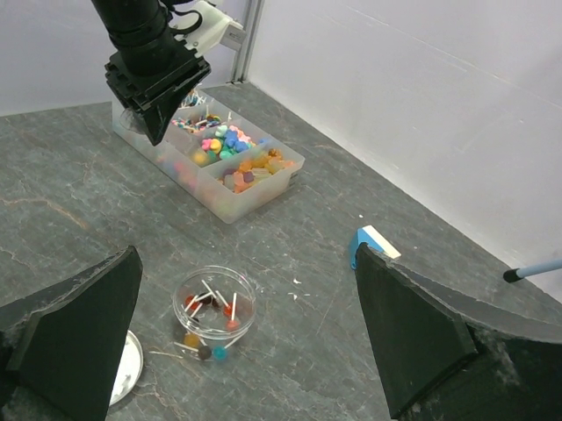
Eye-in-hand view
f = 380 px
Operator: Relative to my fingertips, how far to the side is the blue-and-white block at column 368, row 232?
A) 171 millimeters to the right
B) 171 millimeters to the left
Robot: A
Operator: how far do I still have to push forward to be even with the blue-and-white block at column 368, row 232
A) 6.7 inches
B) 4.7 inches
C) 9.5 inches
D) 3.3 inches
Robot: C
